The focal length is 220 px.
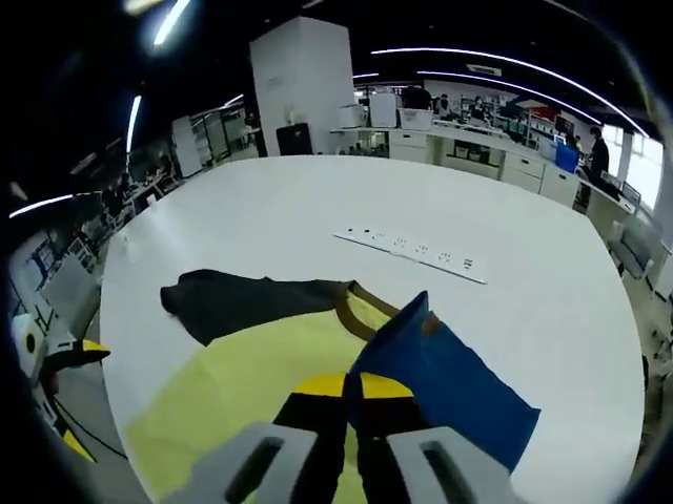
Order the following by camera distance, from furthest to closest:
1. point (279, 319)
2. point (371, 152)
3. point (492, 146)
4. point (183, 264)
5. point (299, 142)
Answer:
point (371, 152)
point (299, 142)
point (492, 146)
point (183, 264)
point (279, 319)

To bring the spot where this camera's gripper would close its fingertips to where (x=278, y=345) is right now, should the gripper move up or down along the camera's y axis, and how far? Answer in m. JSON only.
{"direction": "down", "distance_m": 0.037}

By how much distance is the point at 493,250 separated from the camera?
354 mm

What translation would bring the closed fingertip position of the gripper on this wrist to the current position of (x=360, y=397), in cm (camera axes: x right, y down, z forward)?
(-0.6, 0.2, -4.1)

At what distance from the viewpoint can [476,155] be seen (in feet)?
11.140

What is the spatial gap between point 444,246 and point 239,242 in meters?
0.433

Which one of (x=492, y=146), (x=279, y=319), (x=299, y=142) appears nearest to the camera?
(x=279, y=319)

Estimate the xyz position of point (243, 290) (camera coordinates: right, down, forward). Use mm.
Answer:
(-168, 34, 329)

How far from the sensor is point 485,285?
0.298 metres

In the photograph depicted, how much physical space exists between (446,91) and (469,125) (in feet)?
4.270

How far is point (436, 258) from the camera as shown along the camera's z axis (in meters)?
0.353

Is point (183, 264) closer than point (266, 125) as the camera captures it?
Yes

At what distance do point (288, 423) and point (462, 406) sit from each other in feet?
0.646

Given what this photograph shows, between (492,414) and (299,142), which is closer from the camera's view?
(492,414)

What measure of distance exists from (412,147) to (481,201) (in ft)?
5.598

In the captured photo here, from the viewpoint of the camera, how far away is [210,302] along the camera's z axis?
308 millimetres

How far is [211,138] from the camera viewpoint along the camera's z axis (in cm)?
410.0

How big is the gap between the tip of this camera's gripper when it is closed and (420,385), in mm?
110

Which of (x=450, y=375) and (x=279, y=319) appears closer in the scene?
(x=450, y=375)

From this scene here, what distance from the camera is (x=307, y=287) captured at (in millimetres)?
327

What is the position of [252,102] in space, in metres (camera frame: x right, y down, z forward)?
(-1.395, -2.460, 2.358)

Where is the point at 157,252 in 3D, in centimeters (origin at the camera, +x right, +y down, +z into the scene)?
(-59.7, -5.2, 50.5)

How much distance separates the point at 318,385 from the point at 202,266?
0.450 meters

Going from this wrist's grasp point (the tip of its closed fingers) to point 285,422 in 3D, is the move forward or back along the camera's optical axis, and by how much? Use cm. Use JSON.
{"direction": "back", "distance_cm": 6.7}

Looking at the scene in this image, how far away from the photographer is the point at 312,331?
25.6cm

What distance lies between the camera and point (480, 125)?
3.474 m

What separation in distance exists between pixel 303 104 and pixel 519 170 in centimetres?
246.3
